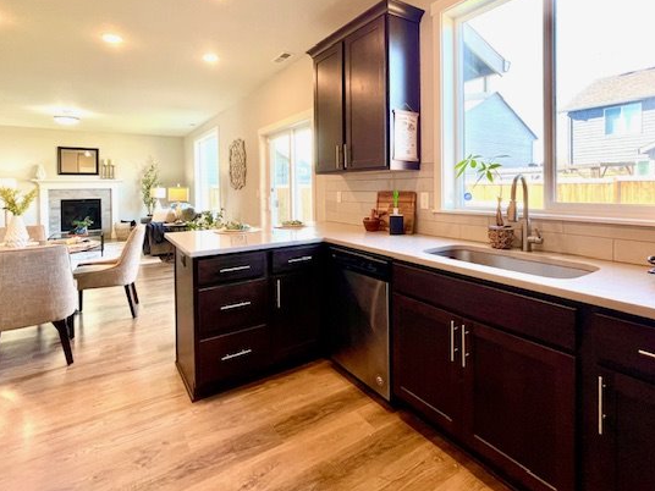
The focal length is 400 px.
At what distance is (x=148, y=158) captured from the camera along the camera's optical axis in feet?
31.6

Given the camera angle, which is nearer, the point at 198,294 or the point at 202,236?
the point at 198,294

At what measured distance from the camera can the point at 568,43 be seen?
2.00 meters

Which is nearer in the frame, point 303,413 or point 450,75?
point 303,413

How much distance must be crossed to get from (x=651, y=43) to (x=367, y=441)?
7.14ft

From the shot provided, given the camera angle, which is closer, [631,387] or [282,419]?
[631,387]

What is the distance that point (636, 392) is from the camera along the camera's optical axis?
3.69 ft

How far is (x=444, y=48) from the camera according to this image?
99.8 inches

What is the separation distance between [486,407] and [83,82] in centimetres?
578

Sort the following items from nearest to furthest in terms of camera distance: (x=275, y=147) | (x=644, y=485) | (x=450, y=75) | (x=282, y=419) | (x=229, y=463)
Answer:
(x=644, y=485), (x=229, y=463), (x=282, y=419), (x=450, y=75), (x=275, y=147)

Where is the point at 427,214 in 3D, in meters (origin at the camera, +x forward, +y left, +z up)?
(2.74, -0.69, 0.22)

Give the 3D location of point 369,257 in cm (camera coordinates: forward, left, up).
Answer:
(219, -23, -6)

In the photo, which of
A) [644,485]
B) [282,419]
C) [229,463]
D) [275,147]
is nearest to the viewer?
[644,485]

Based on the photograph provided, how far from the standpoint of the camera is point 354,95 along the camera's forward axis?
2799mm

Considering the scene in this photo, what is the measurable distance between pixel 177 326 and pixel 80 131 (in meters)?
8.16

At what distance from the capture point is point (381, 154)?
8.55 feet

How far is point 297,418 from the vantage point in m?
2.10

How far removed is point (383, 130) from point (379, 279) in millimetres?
1050

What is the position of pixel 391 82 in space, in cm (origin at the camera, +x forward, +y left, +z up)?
(254, -42, 106)

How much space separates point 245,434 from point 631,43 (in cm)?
256

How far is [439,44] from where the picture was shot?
8.30 feet

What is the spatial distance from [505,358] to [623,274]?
55 cm

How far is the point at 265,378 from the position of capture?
254 centimetres
